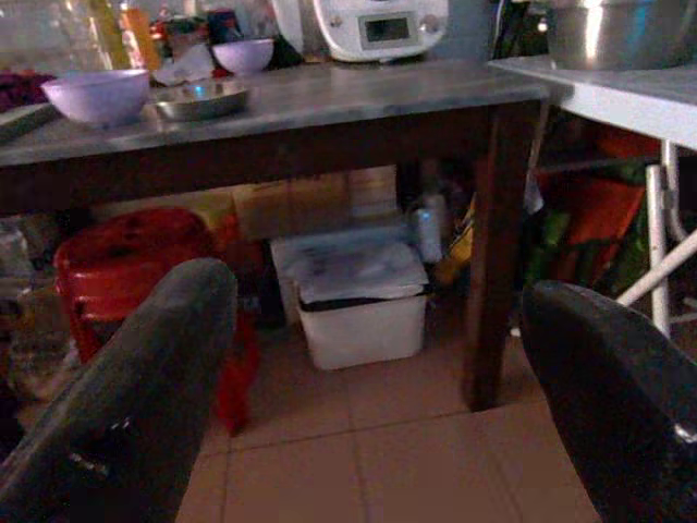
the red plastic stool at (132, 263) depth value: 851 mm
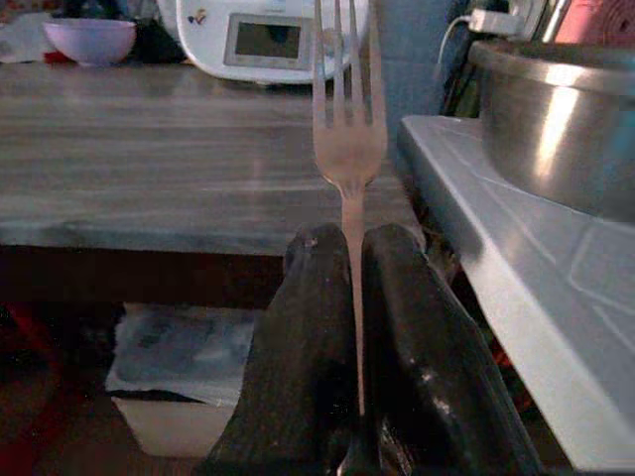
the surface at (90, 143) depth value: 369 mm
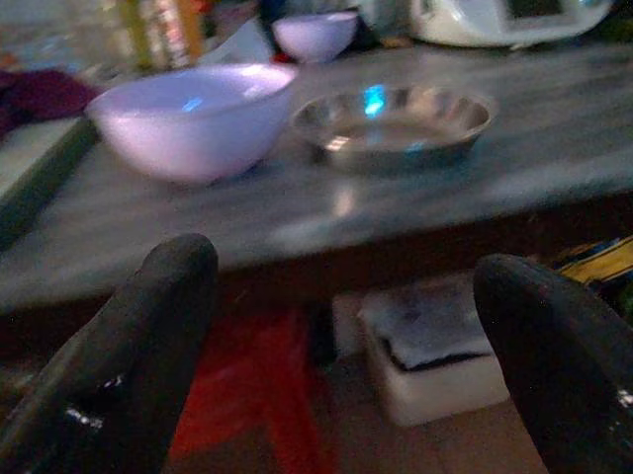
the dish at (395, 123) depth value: 356 mm
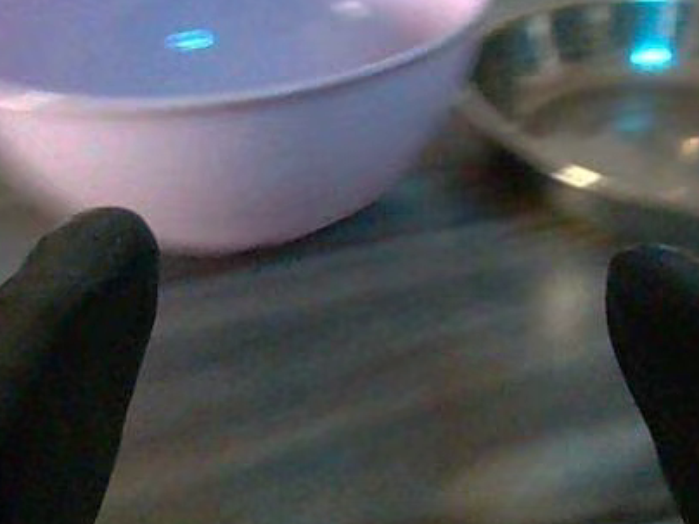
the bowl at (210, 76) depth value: 230 mm
